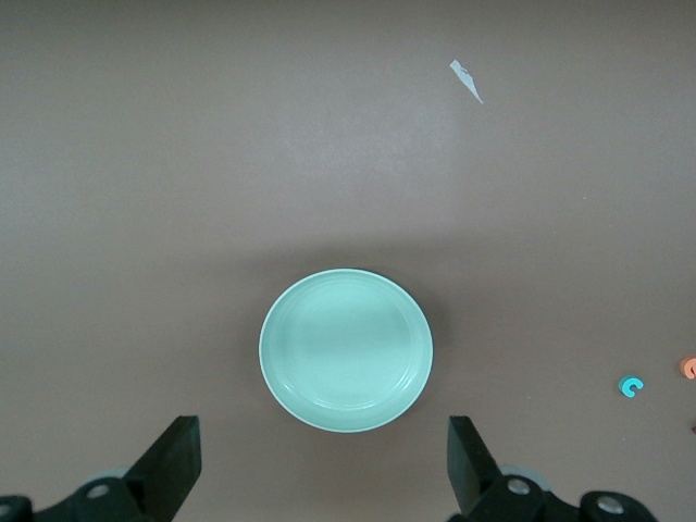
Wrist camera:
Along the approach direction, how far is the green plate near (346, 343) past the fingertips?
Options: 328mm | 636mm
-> 328mm
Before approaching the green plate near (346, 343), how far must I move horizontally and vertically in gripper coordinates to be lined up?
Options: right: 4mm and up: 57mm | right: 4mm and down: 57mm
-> right: 4mm and down: 57mm
